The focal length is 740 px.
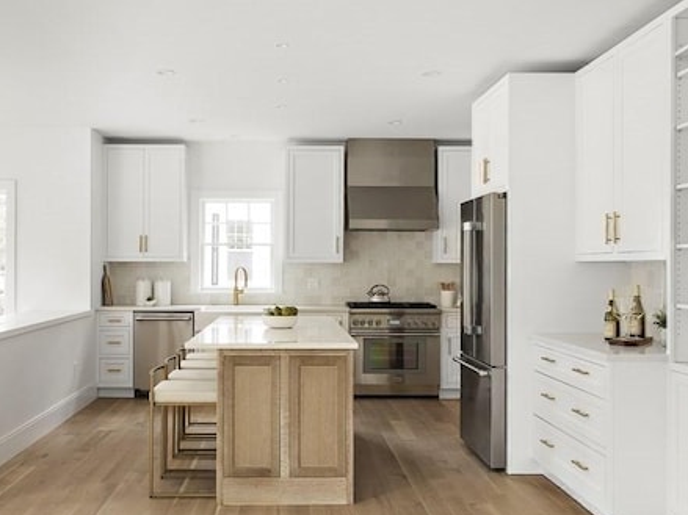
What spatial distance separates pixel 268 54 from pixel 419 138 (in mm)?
3263

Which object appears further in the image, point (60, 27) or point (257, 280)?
point (257, 280)

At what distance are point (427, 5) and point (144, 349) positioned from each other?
465 cm

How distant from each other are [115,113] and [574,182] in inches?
149

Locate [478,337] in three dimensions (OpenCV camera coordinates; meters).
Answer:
(0.89, 0.53, 4.95)

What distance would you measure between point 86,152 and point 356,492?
14.0 ft

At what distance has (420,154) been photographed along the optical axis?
7.53 meters

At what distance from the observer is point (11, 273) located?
6.73 metres

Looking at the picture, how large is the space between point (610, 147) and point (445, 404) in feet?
11.6

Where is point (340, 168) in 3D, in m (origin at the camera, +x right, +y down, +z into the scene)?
(-0.04, -0.90, 7.50)

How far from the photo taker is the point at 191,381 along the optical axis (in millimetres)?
4371

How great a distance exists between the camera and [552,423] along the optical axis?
435cm

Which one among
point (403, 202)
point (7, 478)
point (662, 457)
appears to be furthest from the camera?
point (403, 202)

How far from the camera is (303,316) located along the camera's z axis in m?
6.25

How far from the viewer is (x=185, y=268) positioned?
767 cm

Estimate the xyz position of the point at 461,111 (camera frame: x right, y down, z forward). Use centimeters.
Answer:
(97, -121, 624)

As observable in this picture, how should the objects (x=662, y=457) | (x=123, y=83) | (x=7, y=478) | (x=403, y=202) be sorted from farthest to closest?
(x=403, y=202), (x=123, y=83), (x=7, y=478), (x=662, y=457)

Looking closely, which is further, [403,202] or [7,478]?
[403,202]

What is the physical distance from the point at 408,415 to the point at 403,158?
8.52 ft

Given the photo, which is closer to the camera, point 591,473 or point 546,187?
point 591,473

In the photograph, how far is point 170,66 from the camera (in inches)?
187

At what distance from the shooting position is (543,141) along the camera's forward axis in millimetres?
4706

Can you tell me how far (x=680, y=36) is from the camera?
3.50 m
